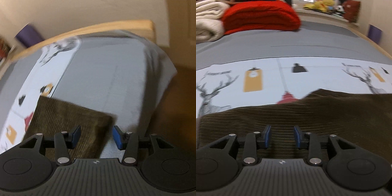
<question>Point <232, 33> closer than 150 centimeters to the lens? Yes or no?</question>
<answer>Yes.</answer>
<question>The bed at <286, 45> closer than 20 centimeters to the lens? Yes or no?</question>
<answer>No.</answer>
<question>Point <199, 66> closer than 20 centimeters to the lens? Yes or no?</question>
<answer>No.</answer>
